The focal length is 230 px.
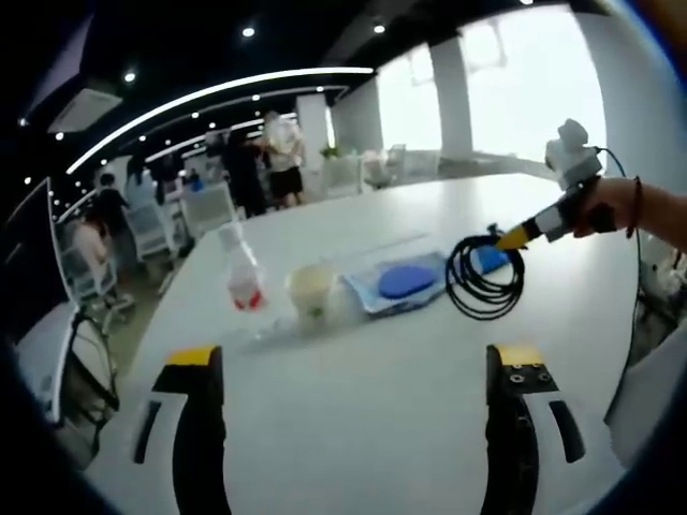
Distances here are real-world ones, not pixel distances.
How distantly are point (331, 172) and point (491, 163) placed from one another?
1752 mm

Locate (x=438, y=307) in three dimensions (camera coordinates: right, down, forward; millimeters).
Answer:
(133, 85, 329)

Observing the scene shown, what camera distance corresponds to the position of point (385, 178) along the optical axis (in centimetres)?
286.3

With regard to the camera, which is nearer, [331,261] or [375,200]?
[331,261]

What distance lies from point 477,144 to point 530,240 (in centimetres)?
274.4

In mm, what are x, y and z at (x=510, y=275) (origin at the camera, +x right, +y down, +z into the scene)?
(306, 45, 365)

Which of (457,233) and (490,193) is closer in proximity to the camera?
(457,233)

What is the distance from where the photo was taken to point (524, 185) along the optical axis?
1.14m

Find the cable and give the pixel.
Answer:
(485, 281)

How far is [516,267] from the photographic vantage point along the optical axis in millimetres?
228

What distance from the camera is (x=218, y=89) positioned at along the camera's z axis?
2617 millimetres

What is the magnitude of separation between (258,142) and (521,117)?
2.82 m

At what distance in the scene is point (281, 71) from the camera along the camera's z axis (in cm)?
282.0

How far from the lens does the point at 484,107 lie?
1923 millimetres

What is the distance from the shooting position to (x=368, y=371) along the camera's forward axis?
0.799ft

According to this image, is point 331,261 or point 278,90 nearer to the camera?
point 331,261

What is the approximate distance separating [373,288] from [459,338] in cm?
17.1

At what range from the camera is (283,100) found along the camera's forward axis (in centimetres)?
461.1
